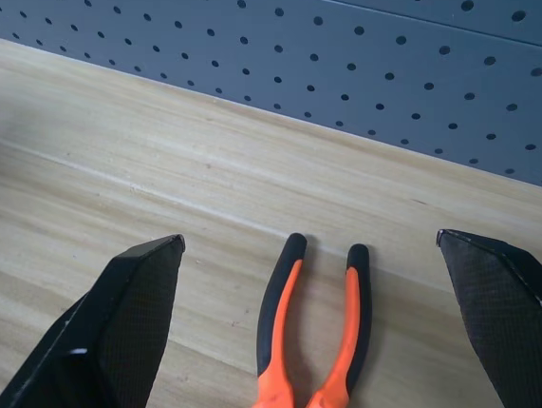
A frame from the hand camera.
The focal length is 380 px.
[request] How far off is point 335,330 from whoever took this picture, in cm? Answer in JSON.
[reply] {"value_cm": 19.8}
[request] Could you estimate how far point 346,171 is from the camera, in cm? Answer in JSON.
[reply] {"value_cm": 25.9}
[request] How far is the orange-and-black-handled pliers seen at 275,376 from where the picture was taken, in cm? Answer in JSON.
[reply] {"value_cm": 17.1}
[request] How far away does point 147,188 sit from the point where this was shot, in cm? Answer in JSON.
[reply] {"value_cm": 24.5}
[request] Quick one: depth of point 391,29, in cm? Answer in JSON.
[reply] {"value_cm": 20.6}
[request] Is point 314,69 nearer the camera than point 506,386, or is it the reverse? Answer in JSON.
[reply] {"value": "point 506,386"}
